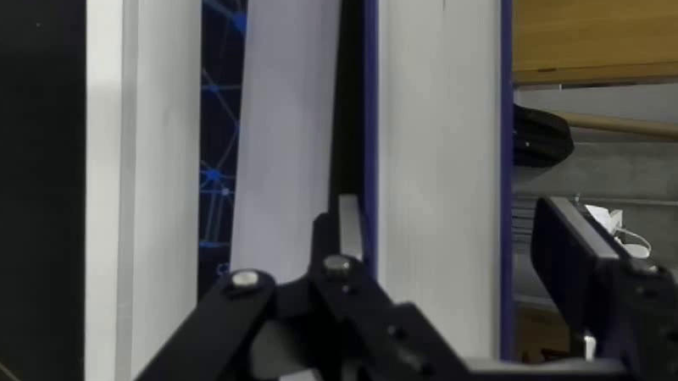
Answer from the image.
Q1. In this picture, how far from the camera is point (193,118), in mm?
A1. 231 mm

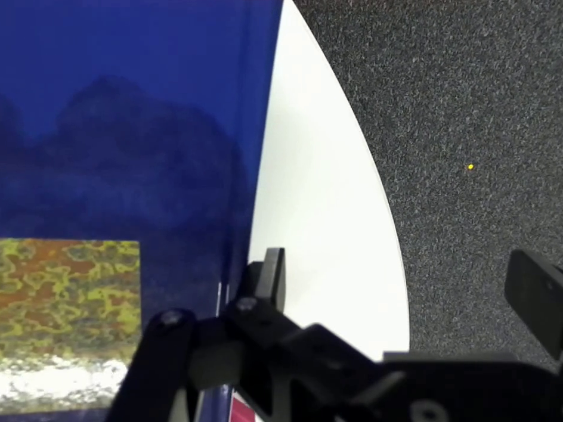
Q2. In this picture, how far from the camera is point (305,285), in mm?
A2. 314 mm

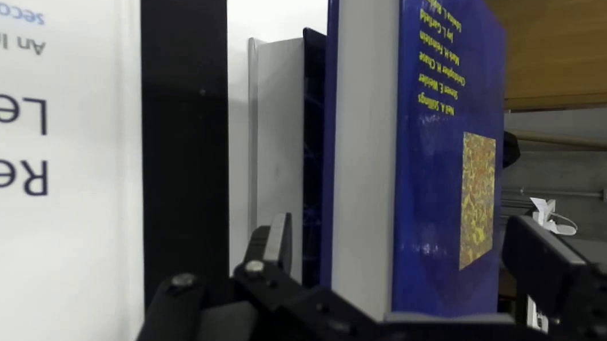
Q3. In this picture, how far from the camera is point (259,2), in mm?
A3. 259 mm

